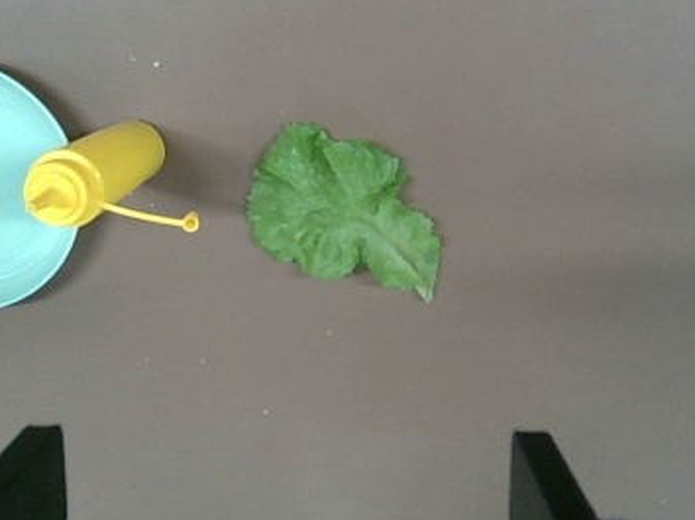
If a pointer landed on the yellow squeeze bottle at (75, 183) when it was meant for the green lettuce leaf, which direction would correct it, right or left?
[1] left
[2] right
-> 2
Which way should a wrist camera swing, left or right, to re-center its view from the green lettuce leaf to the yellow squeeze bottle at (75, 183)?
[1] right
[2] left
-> 2
